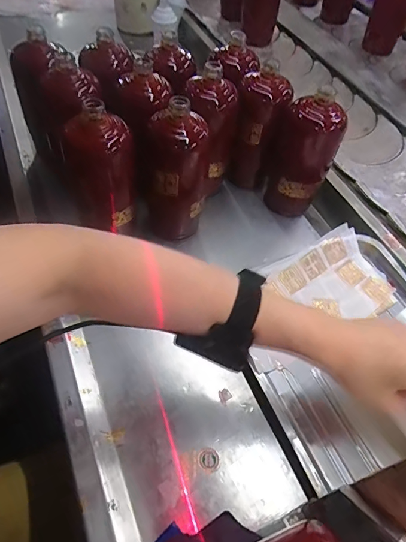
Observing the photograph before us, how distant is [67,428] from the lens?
400 mm

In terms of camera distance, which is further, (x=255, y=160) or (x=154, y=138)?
(x=255, y=160)

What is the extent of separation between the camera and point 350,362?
1.055 feet

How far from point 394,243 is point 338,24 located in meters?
0.85

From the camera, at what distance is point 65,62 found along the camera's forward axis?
0.50m

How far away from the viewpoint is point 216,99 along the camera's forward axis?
537mm

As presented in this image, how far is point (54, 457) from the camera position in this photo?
54.1 centimetres

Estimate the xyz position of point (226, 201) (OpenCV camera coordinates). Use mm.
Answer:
(38, -112, 632)

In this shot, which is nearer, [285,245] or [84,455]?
[84,455]

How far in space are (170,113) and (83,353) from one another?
0.29m

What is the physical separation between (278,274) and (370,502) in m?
0.29

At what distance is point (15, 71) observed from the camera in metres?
0.57

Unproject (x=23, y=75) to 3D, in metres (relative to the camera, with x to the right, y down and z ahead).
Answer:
(-0.262, -0.285, 0.575)

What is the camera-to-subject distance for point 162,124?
18.41 inches

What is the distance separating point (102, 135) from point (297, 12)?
0.85 m

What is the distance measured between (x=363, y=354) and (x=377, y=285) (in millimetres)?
250

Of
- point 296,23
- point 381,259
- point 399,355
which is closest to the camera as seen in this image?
point 399,355

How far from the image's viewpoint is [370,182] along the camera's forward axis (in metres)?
0.66

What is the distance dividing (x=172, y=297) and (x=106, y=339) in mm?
204

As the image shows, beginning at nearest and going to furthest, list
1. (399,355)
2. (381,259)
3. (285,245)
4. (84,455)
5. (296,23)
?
1. (399,355)
2. (84,455)
3. (381,259)
4. (285,245)
5. (296,23)

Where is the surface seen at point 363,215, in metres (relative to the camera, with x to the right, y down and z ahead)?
(0.246, -0.085, 0.607)

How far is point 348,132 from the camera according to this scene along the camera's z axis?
0.75 meters

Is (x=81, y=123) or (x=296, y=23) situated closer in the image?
(x=81, y=123)
